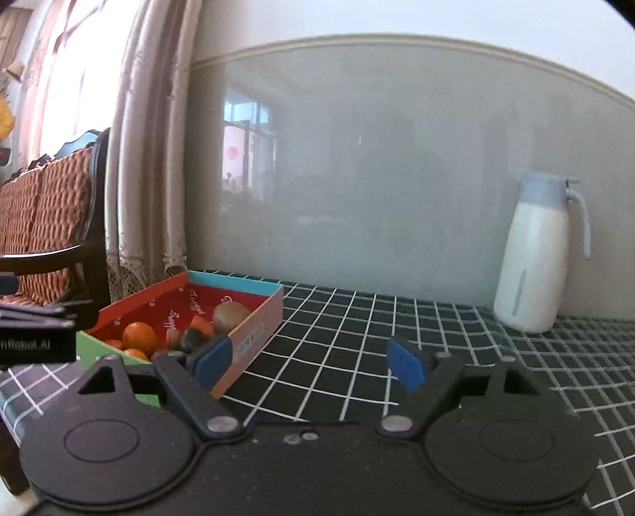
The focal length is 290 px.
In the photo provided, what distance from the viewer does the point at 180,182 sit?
2.067 feet

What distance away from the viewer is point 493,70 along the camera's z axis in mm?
413

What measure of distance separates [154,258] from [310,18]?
0.695 meters

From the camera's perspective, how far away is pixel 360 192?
1.839 ft

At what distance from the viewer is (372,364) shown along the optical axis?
0.334 meters

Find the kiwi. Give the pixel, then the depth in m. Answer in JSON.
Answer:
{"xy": [230, 316], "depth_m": 0.343}

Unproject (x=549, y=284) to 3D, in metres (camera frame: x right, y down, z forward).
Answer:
(0.384, 0.024, 0.363)

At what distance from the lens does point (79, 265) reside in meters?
0.614

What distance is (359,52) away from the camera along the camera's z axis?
0.493 meters

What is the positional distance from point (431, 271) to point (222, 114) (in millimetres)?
589

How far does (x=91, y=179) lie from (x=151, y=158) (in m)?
0.235

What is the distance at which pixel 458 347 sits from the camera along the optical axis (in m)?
0.370

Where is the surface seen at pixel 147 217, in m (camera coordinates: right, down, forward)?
(-0.389, -0.123, 0.617)

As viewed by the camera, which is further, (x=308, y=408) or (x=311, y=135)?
(x=311, y=135)

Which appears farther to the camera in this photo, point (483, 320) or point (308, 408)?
point (483, 320)

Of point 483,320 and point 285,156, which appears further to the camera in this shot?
point 285,156

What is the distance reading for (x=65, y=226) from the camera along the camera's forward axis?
0.633 meters

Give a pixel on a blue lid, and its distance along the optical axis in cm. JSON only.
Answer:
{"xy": [543, 190], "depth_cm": 35.0}

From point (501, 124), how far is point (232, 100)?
0.592m
